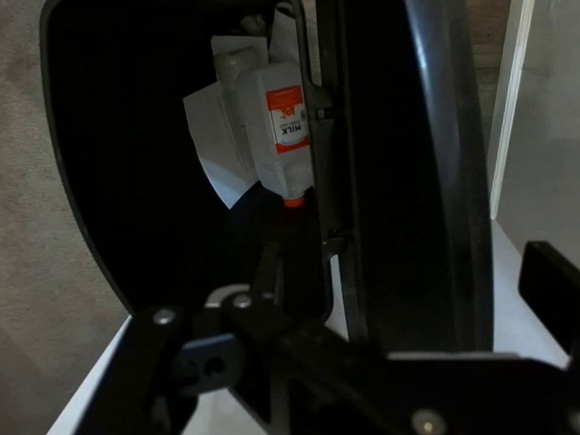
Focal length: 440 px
How far is the milk bottle at (280,130) from where the picture was taken? (in millimetres) About 735 millimeters
is the camera less than 100 millimeters away from the lid at (399,157) No
Please tell me whether pixel (94,269) or pixel (567,241) is farther from the camera. Pixel (94,269)
I need the actual distance from the lid at (399,157) to the milk bottle at (280,130), not the on-screen one. (in millimetres) About 475 millimeters
Which is closer to the camera if you compare pixel (509,89) and pixel (477,142)? Pixel (477,142)
